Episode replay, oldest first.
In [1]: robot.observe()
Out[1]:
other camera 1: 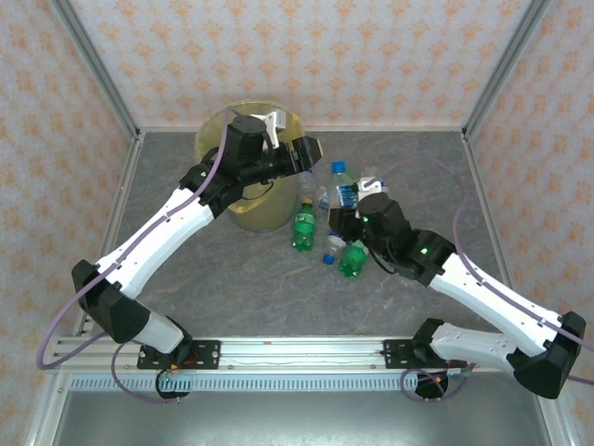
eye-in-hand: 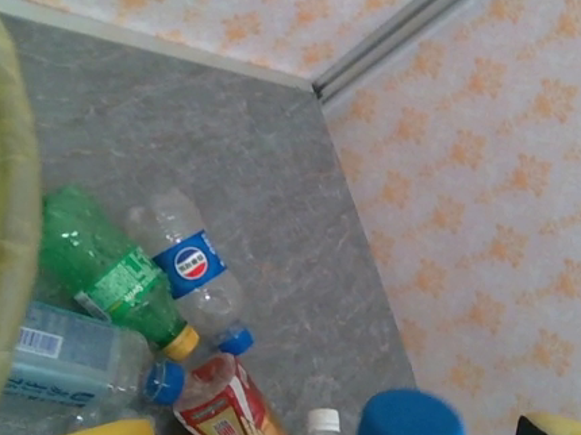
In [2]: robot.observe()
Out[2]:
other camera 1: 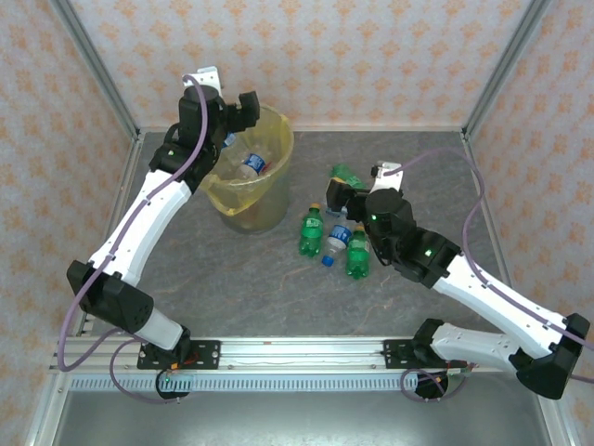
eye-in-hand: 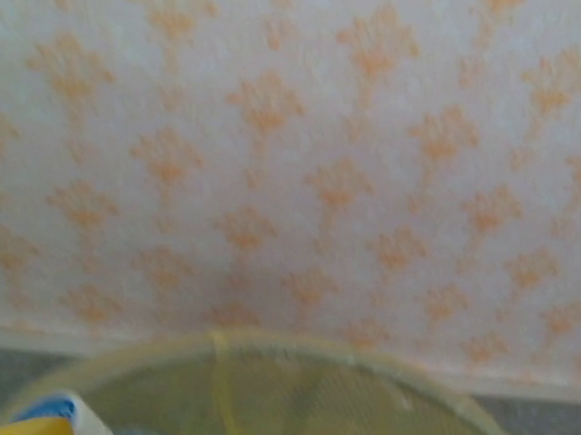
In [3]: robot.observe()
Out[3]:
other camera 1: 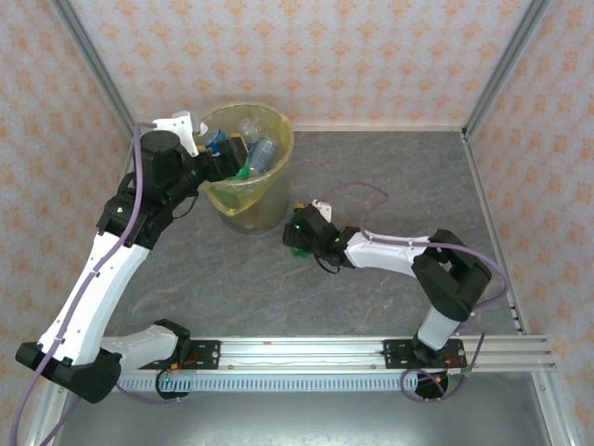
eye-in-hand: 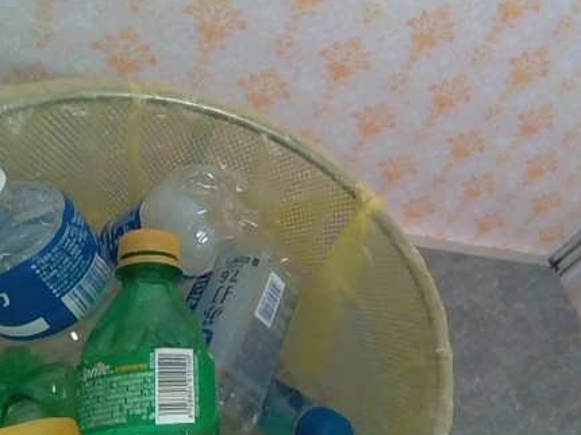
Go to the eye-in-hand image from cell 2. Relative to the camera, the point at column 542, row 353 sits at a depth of 23.3 inches.
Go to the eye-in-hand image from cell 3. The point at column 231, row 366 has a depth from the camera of 11.4 inches.
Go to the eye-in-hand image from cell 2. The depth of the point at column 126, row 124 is 16.7 inches.
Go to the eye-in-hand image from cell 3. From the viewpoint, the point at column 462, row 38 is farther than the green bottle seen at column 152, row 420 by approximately 14.2 inches.
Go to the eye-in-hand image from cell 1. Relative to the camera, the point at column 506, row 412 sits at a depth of 26.3 inches.
